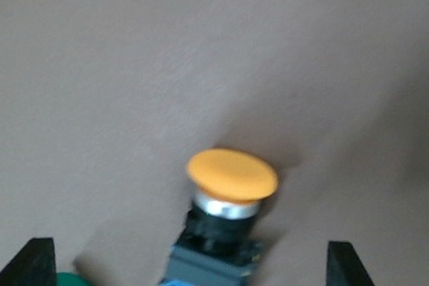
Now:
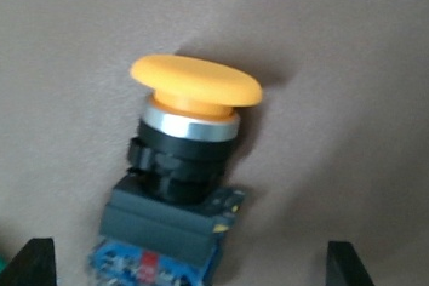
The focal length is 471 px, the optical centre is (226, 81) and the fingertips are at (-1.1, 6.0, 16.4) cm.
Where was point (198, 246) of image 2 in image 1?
[231, 285]
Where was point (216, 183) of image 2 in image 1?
[243, 241]
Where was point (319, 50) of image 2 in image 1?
[321, 140]
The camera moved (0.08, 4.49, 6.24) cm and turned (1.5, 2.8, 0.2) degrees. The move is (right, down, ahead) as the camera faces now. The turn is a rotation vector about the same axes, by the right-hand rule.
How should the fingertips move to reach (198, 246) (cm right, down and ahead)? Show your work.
Same point in image 1: (231, 285)
Lens distortion: small
Without the rotation = (231, 285) rotated by (-1.5, -2.8, -0.2) degrees = (209, 300)
Shift in y = 300 - 246 = 54 px
Pixels from centre = 300 - 81 = 219 px
Depth = (focal length * move down - pixels from centre * move ahead) / shift = (471 * 4.49 - 219 * 6.24) / 54 = (2114.79 - 1366.56) / 54 = 748.23 / 54 = 13.9 cm
Right of the camera = (x - centre x) * depth / focal length = (198 - 226) * 13.9 / 471 = -0.8 cm
Down from the camera = (y - centre y) * depth / focal length = (246 - 81) * 13.9 / 471 = 4.9 cm
Offset = (right, down, depth) - fingertips = (-0.8, 4.9, 13.9) - (-1.1, 6.0, 16.4) = (0.3, -1.1, -2.5) cm
Would closing now pinch that exact spot? maybe
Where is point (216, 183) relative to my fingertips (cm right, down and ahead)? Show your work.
Same point in image 1: (243, 241)
Lens distortion: small
Without the rotation = (243, 241) rotated by (-1.5, -2.8, -0.2) degrees = (221, 255)
Shift in y = 255 - 183 = 72 px
Pixels from centre = 255 - 81 = 174 px
Depth = (focal length * move down - pixels from centre * move ahead) / shift = (471 * 4.49 - 174 * 6.24) / 72 = (2114.79 - 1085.76) / 72 = 1029.03 / 72 = 14.3 cm
Right of the camera = (x - centre x) * depth / focal length = (216 - 226) * 14.3 / 471 = -0.3 cm
Down from the camera = (y - centre y) * depth / focal length = (183 - 81) * 14.3 / 471 = 3.1 cm
Offset = (right, down, depth) - fingertips = (-0.3, 3.1, 14.3) - (-1.1, 6.0, 16.4) = (0.8, -2.9, -2.1) cm
Would closing now pinch that exact spot? no
